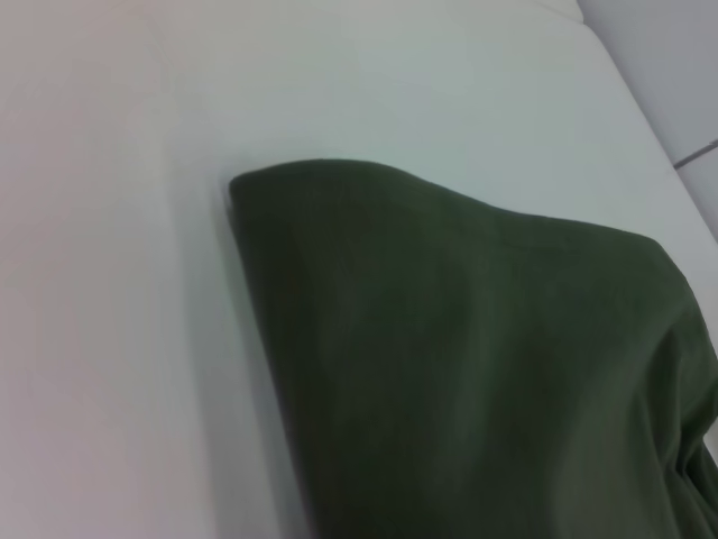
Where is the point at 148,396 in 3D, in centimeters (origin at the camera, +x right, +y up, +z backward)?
(-5.5, -3.4, -18.6)

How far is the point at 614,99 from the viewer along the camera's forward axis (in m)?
0.659

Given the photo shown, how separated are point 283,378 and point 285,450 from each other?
0.022 m

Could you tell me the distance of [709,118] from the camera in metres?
0.671

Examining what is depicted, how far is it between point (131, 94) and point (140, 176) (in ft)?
0.108

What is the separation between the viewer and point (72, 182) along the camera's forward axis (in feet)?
0.659

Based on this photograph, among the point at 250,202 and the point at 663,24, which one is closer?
the point at 250,202

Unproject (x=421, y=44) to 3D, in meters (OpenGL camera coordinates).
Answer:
(0.042, 0.137, -0.411)

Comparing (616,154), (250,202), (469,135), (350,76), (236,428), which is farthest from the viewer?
(616,154)

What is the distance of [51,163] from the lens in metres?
0.199

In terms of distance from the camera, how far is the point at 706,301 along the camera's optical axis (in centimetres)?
57.4

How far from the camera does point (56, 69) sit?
215 mm

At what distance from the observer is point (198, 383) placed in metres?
0.198

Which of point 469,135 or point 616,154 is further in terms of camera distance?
point 616,154

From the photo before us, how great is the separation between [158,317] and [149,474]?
0.147ft

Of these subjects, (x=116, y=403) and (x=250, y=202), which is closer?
(x=116, y=403)

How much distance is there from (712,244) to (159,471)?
2.085 feet

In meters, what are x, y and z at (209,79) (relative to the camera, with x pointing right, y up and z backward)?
(-0.054, 0.074, -0.263)

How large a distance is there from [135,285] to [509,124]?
12.62 inches

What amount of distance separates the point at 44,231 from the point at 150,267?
0.031 m

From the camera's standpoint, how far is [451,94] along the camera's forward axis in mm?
409

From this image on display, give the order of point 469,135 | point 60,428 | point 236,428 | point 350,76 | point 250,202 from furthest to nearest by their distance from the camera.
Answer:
point 469,135 > point 350,76 > point 250,202 > point 236,428 > point 60,428

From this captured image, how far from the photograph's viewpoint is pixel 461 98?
417mm
